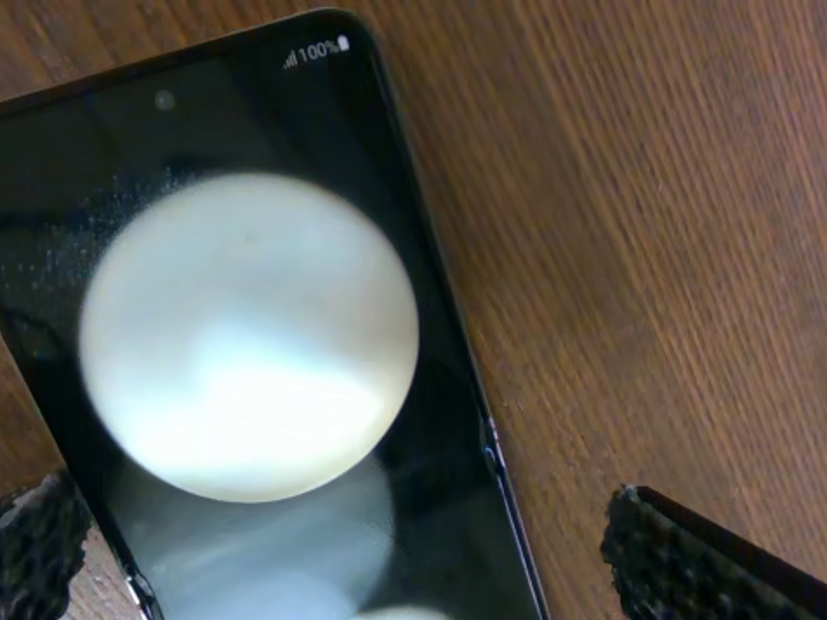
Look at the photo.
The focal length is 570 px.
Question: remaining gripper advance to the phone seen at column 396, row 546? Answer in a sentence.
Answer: The phone is 0.6 inches ahead.

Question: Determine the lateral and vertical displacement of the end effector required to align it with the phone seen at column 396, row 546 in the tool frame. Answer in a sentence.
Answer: Move 0.4 inches right and 0.9 inches down.

